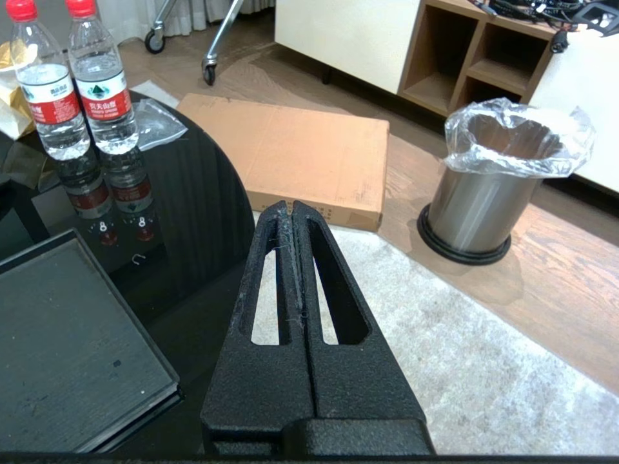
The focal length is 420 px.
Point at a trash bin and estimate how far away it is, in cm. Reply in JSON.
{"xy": [518, 144], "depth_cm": 96.6}
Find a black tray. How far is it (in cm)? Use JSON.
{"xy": [17, 365], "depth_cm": 38.7}
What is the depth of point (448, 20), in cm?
130.3
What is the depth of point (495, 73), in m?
1.154
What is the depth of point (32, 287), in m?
0.447
